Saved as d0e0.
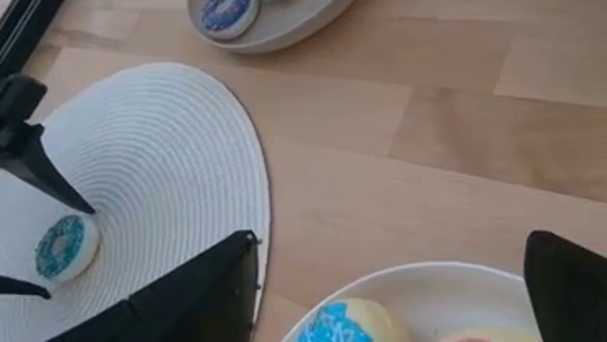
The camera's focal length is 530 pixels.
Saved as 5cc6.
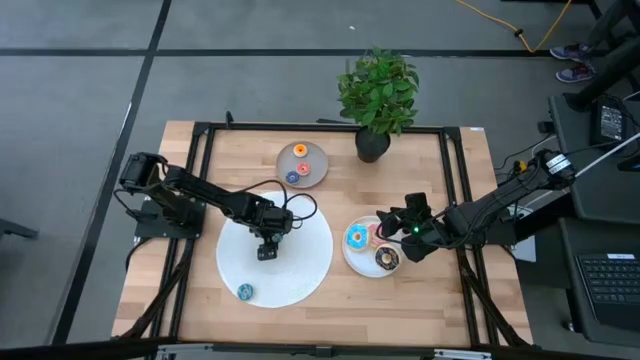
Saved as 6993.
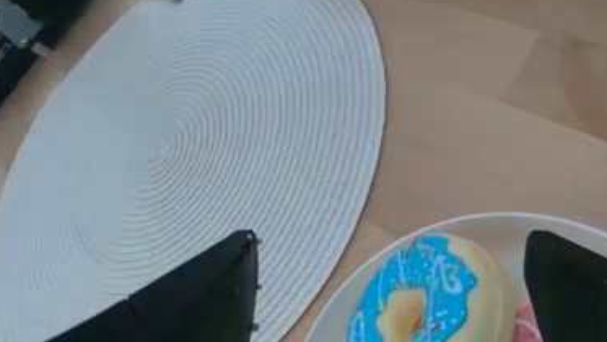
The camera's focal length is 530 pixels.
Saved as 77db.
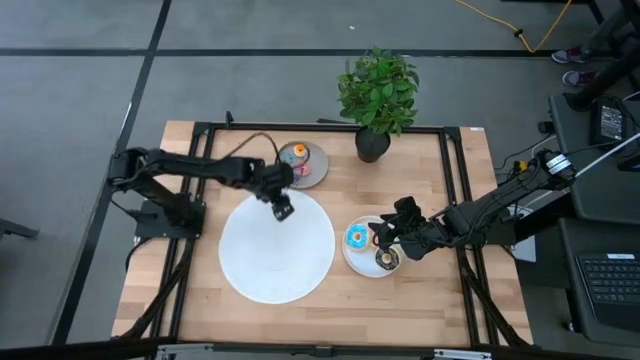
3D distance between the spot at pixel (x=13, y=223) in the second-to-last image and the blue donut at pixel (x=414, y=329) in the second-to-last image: 0.395 meters
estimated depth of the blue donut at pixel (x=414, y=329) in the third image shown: 0.214 meters
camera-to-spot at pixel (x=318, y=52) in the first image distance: 0.367 meters
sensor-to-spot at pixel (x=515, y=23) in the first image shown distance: 0.288 meters
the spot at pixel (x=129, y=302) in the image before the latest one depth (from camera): 0.075 meters
